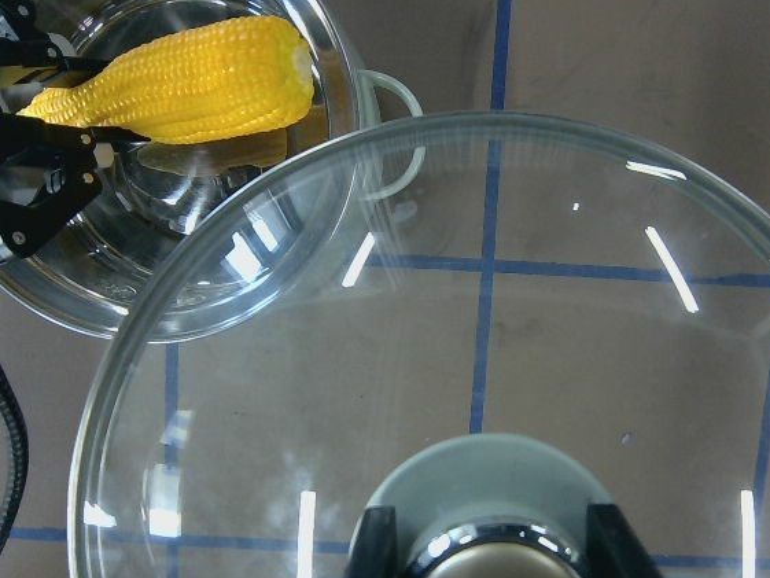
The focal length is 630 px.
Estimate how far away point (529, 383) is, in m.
0.50
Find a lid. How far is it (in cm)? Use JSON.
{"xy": [568, 289], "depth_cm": 49.3}
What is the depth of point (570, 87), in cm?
47.3
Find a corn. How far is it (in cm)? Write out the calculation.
Location: (229, 78)
Opposite edges: (156, 39), (175, 143)
Span in pixels = √((175 - 156)² + (143 - 39)²) = 106 px
True span ≈ 4.9 cm
Distance = focal length × true span / span in pixels = 630 × 4.9 / 106 = 29.1 cm
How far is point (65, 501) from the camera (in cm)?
51.0
